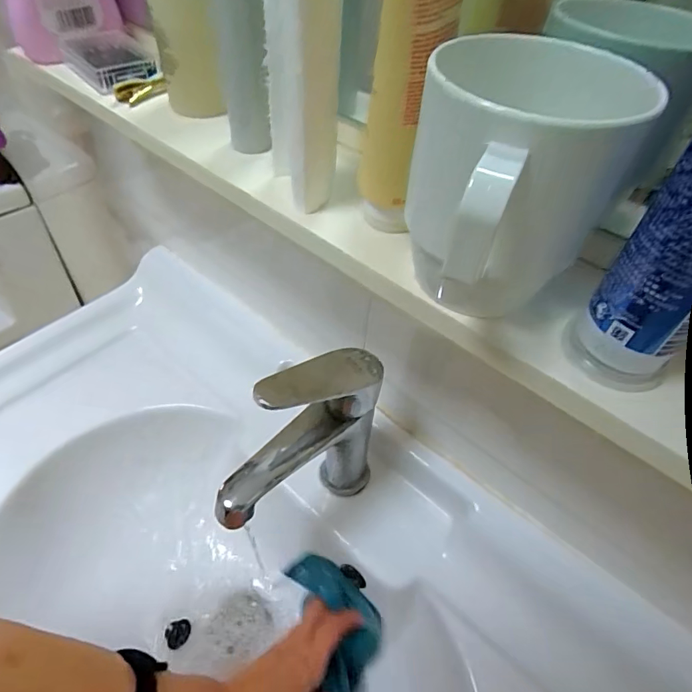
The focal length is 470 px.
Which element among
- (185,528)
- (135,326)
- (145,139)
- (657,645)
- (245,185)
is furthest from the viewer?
(135,326)

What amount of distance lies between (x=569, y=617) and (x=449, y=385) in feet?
0.758

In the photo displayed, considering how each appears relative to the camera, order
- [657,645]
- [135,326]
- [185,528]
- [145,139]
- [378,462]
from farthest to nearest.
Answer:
[135,326], [185,528], [378,462], [657,645], [145,139]

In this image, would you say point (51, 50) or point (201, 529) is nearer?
point (51, 50)

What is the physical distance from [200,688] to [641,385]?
380mm

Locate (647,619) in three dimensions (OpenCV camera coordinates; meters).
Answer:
(0.252, 0.229, 0.391)

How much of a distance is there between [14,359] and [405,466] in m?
0.500

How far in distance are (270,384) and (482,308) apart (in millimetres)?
167

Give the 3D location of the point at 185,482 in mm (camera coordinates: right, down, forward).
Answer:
(-200, 171, 584)

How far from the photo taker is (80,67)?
1.191ft

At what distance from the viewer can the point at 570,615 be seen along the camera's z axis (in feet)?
1.365

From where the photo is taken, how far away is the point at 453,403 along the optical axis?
1.432ft

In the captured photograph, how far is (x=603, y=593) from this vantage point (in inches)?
16.11

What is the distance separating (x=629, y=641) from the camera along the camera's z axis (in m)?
0.394

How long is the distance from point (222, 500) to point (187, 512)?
10.72 inches

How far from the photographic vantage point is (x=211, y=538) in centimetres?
57.4

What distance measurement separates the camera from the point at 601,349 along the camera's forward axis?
0.196 metres

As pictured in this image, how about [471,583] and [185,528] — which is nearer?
[471,583]

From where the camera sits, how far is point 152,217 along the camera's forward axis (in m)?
0.675

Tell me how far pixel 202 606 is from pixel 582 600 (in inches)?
15.80

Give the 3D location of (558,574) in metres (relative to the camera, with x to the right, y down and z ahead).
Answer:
(0.194, 0.208, 0.426)

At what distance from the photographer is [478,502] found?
46.1cm

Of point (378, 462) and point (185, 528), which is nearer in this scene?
point (378, 462)
